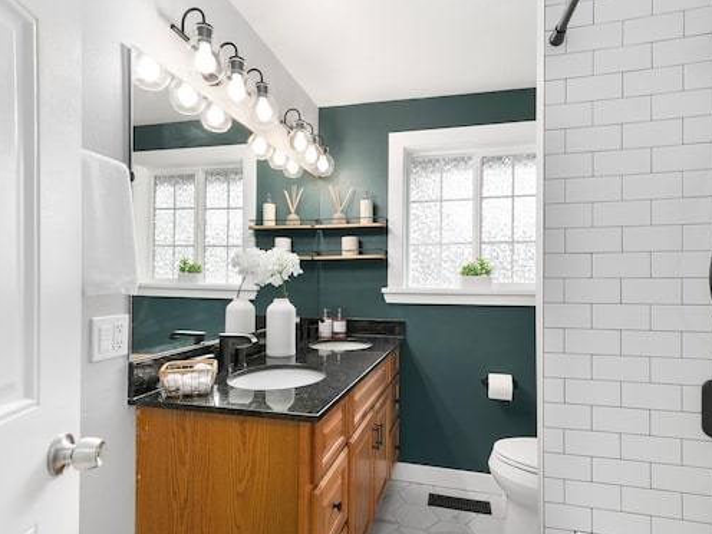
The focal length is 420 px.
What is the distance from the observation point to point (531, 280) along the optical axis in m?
2.68

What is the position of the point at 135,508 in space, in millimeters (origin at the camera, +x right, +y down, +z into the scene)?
(-683, 752, 1287)

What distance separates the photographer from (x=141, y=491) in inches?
50.7

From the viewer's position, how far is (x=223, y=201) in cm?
190

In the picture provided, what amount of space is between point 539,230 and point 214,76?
128 centimetres

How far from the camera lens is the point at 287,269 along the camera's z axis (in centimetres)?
204

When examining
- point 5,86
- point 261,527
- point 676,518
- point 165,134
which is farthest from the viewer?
point 165,134

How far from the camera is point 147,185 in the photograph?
4.67ft

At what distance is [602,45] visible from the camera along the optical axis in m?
1.01

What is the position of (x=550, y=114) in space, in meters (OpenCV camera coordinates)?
(0.48, -0.38, 1.04)

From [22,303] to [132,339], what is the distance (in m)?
0.70

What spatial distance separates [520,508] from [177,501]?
1.45 metres

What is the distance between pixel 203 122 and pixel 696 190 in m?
1.63

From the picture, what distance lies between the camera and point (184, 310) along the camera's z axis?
1.60 meters

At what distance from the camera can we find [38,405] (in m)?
0.66

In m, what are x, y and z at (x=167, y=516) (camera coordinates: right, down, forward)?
(-0.58, 0.76, 1.27)

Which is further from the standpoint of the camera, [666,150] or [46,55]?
[666,150]

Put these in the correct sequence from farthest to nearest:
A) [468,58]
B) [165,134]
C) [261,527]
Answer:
1. [468,58]
2. [165,134]
3. [261,527]

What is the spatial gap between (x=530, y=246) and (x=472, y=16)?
139cm

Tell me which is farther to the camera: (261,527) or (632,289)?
(261,527)

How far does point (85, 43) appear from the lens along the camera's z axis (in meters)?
1.14

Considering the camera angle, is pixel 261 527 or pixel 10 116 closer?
pixel 10 116

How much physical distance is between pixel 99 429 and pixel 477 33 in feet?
7.54
